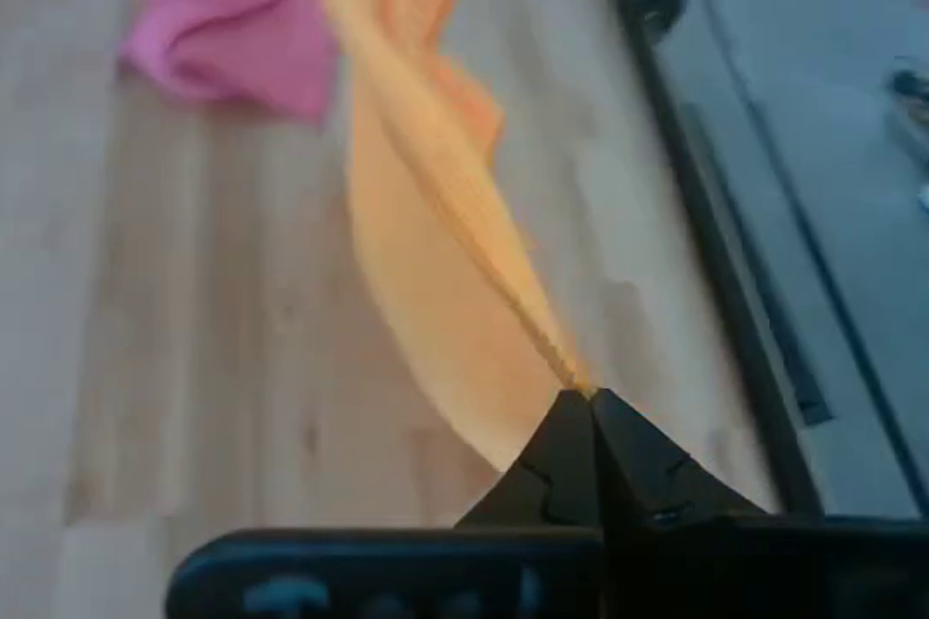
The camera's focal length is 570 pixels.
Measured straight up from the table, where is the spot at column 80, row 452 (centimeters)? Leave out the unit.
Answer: 0.0
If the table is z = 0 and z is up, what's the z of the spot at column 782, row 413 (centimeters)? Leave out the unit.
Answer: 1.6
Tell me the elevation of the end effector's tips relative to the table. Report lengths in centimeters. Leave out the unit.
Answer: 21.5
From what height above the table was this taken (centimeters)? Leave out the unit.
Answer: 31.0
